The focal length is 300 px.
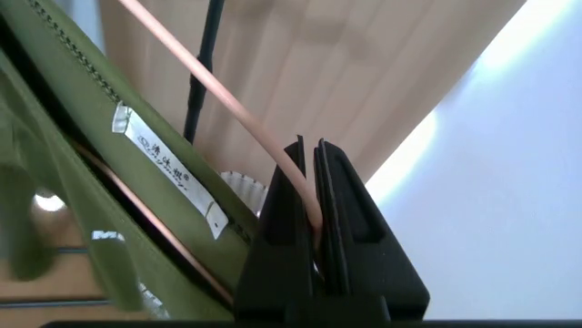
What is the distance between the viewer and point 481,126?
2.467ft

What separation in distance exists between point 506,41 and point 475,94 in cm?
13.4

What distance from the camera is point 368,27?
722 millimetres

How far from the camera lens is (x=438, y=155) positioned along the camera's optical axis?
0.86 meters

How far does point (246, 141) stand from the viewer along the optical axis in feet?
3.35

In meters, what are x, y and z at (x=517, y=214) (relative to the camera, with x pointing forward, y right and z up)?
(0.681, 0.535, -0.117)

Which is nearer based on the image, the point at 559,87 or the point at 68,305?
the point at 559,87

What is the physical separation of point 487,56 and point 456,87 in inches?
4.07

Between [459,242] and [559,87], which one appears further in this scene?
[459,242]

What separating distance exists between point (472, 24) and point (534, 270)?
1.949 feet

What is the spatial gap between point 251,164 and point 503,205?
0.78 meters

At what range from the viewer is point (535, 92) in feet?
2.16

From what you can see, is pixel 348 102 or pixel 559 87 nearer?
pixel 559 87

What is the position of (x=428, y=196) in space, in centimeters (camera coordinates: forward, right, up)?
(88.4, 42.1, -9.6)

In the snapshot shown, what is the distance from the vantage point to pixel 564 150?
0.61 m

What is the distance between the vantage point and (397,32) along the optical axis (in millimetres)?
731

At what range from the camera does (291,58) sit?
794mm

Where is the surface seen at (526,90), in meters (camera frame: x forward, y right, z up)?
(0.669, 0.547, 0.168)

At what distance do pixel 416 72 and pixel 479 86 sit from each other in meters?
0.16

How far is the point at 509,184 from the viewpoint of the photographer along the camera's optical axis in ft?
2.29

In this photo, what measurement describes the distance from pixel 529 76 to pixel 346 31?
17.01 inches
